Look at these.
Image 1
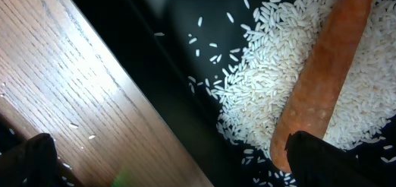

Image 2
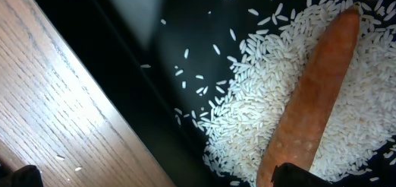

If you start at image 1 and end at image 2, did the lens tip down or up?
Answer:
up
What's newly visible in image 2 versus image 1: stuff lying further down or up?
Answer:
up
